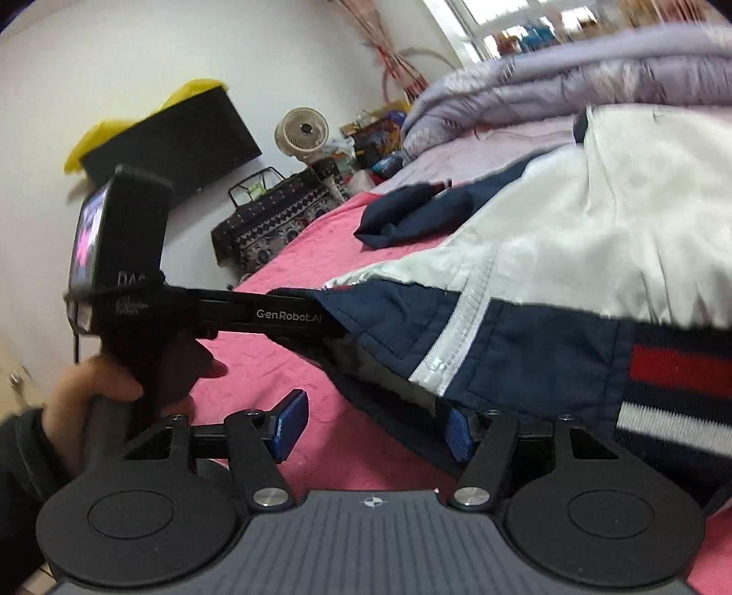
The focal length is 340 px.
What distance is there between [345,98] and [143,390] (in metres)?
2.669

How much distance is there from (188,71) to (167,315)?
2.154 m

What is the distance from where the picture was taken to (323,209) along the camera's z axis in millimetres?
1799

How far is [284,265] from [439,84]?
2.969ft

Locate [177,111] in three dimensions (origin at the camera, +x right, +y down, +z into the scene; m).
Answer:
(-1.046, -1.084, 1.367)

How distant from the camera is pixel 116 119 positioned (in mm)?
1212

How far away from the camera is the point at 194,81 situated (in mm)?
1426

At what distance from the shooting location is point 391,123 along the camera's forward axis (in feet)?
6.625

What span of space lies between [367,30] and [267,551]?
296.8 cm

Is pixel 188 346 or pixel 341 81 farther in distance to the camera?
pixel 341 81

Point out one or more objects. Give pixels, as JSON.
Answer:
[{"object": "hem", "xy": [503, 348]}]

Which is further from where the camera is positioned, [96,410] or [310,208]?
[310,208]

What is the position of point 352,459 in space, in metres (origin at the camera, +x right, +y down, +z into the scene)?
(-0.016, 0.105, 0.235)

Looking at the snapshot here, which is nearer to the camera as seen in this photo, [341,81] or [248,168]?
[248,168]

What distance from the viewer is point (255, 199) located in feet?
5.136

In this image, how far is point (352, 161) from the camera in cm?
196.8

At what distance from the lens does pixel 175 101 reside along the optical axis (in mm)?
1395

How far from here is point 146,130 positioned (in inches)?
49.96
